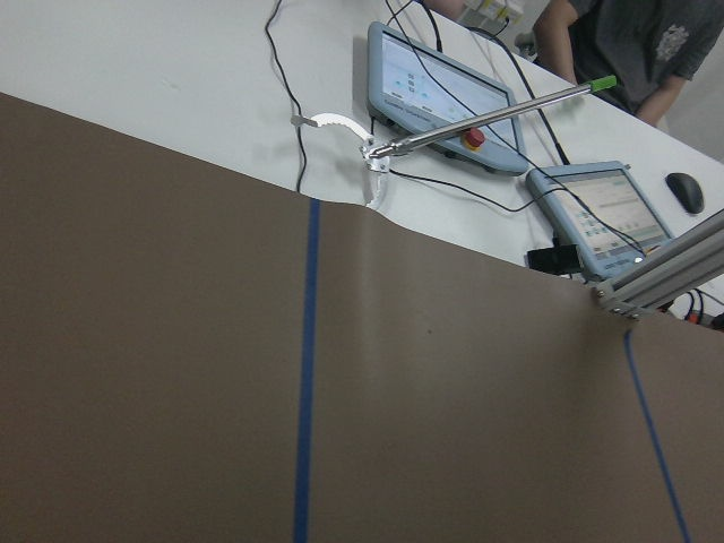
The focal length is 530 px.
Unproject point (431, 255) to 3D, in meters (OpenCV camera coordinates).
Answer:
(0.071, -0.020, 0.545)

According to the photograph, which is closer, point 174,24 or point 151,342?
point 151,342

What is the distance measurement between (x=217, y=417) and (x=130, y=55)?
47.8 centimetres

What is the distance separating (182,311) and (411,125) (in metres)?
0.501

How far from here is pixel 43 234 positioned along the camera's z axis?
1.210 ft

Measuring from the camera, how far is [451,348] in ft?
1.616

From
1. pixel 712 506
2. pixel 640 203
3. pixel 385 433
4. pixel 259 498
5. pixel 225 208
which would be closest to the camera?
pixel 259 498

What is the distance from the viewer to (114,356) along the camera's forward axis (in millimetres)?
351

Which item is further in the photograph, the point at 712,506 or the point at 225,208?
the point at 712,506

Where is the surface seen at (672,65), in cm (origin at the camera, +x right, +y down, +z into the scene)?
(93.9, -63.5, 158.6)

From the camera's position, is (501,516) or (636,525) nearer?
(501,516)

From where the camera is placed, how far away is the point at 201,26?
0.711 metres

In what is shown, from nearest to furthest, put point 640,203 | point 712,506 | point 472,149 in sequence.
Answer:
point 712,506 < point 472,149 < point 640,203

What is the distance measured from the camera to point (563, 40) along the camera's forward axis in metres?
1.481

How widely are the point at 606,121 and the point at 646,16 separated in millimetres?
554

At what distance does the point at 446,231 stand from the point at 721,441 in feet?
1.368

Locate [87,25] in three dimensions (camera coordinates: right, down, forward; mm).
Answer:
(-324, -294, 618)

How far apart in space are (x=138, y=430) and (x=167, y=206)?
181 mm

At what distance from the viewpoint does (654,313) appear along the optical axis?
68.6 centimetres

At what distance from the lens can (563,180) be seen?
2.966ft

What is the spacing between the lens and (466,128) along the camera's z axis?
0.804 m

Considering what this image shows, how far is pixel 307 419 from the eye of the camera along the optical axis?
0.392 m

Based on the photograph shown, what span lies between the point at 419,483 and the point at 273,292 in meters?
0.190
